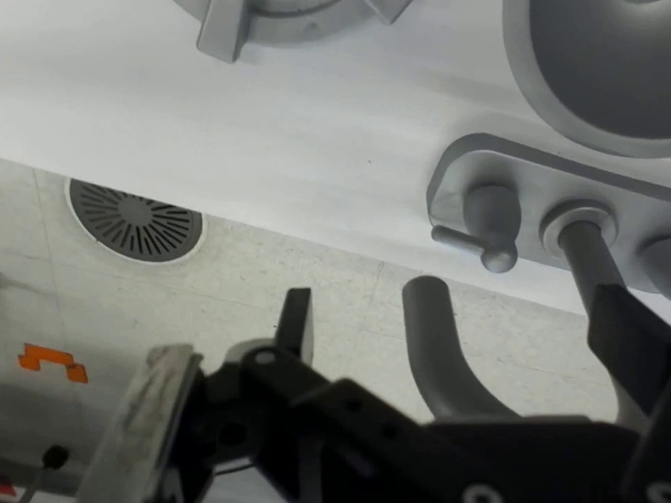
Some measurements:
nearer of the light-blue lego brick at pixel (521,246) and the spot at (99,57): no light-blue lego brick in view
the floor at pixel (348,301) distance to camera: 109.3 cm
measured depth of the spot at (524,460): 8.4 cm
